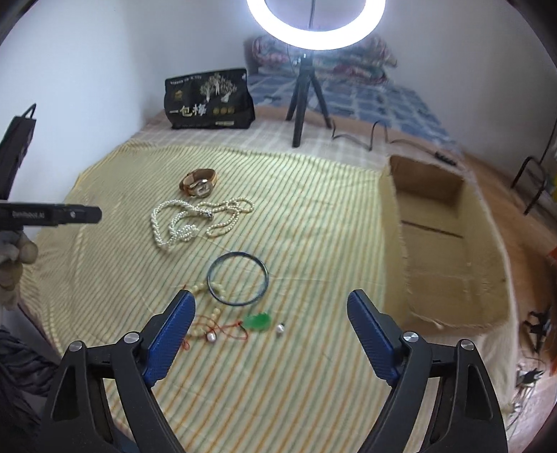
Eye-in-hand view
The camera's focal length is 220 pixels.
Prompt: How far from the camera would you say the spot at (103, 299) is? Give it in millimetres.
Response: approx. 213 mm

Prompt: Camera-to-spot at (255, 86) range? Give it in millimetres.
Response: approx. 830 mm

Prompt: Which is more close to camera, the spot at (323, 400) or the spot at (195, 208)?
Response: the spot at (323, 400)

Prompt: Checking: how far is the spot at (284, 203) from my camera right now? Give it in millimetres.
Response: approx. 316 mm

Prompt: Which would the camera see as farther away: the spot at (214, 103) or the spot at (345, 345)?
Response: the spot at (214, 103)

Prompt: Give the 3D distance separating the spot at (214, 103) and the spot at (195, 208). Give it in millimetres.
Response: approx. 310 mm

Prompt: Measure the spot at (255, 86) to the spot at (323, 400), straight line. Give it in millimetres.
Response: approx. 1043 mm

